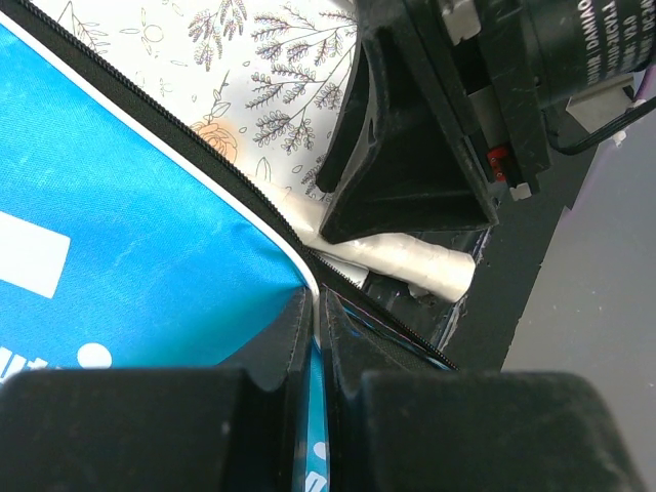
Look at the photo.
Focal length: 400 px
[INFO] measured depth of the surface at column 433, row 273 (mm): 224
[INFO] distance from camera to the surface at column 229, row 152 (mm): 218
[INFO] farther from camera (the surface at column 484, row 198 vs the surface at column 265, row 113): surface at column 265, row 113
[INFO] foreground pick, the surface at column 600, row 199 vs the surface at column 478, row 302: surface at column 478, row 302
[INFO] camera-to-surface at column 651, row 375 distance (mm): 336
